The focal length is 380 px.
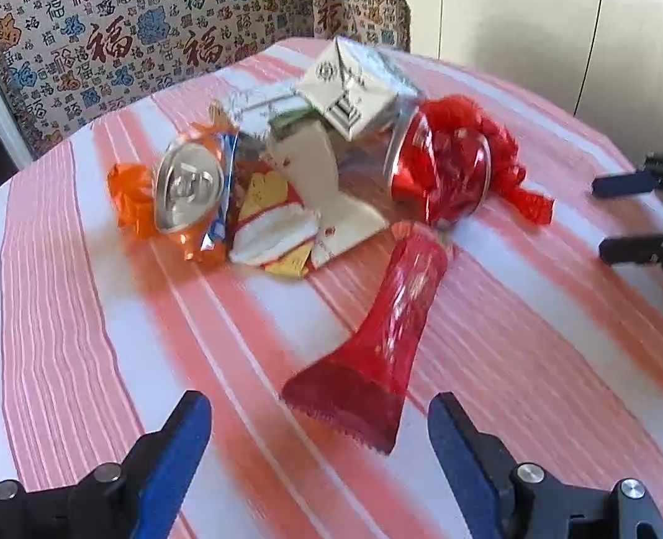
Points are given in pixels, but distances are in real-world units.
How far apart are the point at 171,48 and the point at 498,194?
3.183ft

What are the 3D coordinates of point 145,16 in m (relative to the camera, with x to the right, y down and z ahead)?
(-0.460, -0.654, 0.727)

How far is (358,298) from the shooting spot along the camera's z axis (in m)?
0.20

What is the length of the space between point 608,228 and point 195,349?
283 mm

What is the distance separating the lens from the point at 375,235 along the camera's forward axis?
0.736 feet

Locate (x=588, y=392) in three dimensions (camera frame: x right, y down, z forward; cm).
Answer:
(13.1, 6.0, 15.4)

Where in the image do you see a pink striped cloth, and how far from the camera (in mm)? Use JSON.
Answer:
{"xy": [89, 360], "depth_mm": 180}

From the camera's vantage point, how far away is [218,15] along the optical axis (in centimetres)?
85.8

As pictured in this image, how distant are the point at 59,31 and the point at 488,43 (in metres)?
1.04

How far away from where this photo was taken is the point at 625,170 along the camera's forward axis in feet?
0.89

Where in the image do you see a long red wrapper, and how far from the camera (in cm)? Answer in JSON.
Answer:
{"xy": [380, 335], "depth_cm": 14.2}

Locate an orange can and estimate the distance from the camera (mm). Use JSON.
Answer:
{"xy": [181, 187], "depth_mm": 191}

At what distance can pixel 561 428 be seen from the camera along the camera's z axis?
0.14 metres

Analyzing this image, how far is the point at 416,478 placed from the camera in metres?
0.14

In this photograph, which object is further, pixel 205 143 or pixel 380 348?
pixel 205 143

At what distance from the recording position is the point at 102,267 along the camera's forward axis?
0.741 ft

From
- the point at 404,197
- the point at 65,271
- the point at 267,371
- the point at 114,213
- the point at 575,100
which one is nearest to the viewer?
the point at 267,371

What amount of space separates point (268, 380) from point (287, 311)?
0.129 ft

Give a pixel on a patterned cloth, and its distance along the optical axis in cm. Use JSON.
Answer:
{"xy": [151, 18], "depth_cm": 74.3}

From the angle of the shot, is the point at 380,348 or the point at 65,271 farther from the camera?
the point at 65,271

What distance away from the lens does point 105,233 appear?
248 millimetres
